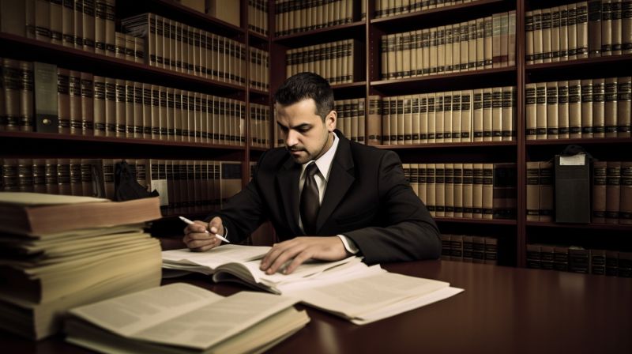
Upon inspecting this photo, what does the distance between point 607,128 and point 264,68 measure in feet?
6.76

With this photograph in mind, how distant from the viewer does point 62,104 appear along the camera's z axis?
197 centimetres

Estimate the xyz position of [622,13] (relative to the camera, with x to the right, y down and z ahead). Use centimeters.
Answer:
(147, -79, 216)

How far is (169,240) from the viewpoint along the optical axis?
4.95 feet

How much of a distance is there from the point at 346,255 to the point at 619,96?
6.22ft

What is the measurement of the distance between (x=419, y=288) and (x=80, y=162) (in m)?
1.80

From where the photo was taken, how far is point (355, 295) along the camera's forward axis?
30.0 inches

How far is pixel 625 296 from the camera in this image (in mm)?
807

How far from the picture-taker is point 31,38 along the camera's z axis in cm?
186

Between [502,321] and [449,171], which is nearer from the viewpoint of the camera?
[502,321]

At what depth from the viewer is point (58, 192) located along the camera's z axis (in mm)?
1953

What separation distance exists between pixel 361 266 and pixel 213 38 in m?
2.09

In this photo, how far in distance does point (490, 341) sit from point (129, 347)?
0.45m

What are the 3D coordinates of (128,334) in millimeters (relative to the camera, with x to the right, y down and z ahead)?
(-209, 175, 502)

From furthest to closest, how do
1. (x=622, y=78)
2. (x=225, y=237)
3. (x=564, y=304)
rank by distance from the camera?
(x=622, y=78), (x=225, y=237), (x=564, y=304)

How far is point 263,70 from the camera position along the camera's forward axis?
3098 millimetres

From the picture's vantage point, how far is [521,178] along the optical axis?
94.6 inches

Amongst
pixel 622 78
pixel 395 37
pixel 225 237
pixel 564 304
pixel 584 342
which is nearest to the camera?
pixel 584 342

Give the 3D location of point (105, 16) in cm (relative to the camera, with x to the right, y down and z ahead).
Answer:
(-99, -75, 212)

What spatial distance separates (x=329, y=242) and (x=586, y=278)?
54 centimetres

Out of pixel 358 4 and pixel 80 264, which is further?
pixel 358 4

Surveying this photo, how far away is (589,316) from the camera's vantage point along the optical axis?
0.70 m

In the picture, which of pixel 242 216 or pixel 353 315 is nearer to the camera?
pixel 353 315
